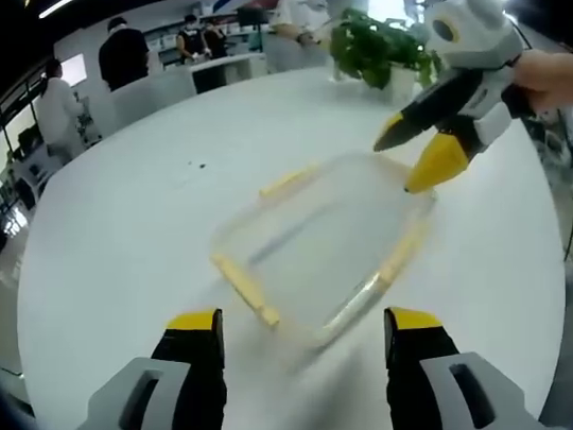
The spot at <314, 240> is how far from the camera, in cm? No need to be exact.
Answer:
Approximately 23 cm.
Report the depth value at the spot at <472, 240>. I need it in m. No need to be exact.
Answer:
0.20 m or so.
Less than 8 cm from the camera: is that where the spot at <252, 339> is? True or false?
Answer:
false
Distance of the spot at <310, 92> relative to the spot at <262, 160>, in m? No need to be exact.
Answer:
Looks like 0.43 m.
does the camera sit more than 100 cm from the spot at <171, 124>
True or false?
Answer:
false
